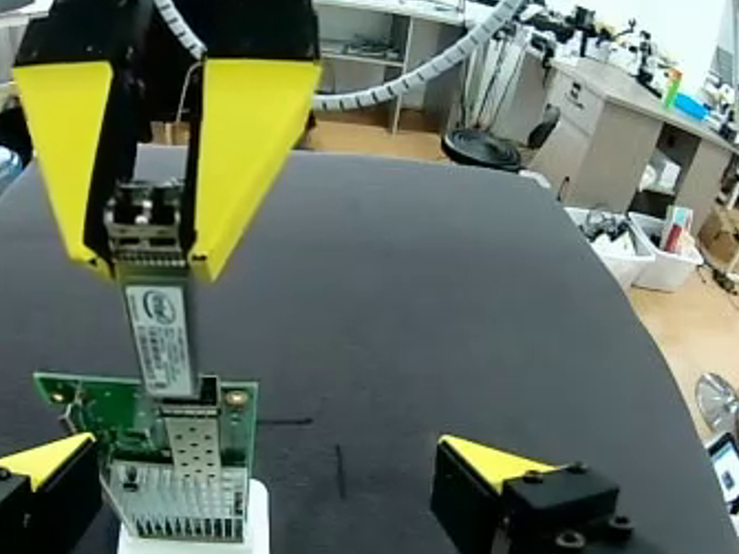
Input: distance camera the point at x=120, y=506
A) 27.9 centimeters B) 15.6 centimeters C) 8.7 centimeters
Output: B
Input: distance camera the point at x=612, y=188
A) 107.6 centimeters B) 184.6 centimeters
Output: B
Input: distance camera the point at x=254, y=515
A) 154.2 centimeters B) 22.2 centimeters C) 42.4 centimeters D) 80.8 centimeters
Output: B
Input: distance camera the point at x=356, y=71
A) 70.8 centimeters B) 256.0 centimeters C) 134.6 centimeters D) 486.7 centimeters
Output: B
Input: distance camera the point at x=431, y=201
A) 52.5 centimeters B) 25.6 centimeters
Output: A
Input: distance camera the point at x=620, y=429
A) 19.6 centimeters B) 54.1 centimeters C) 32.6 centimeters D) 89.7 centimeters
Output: C
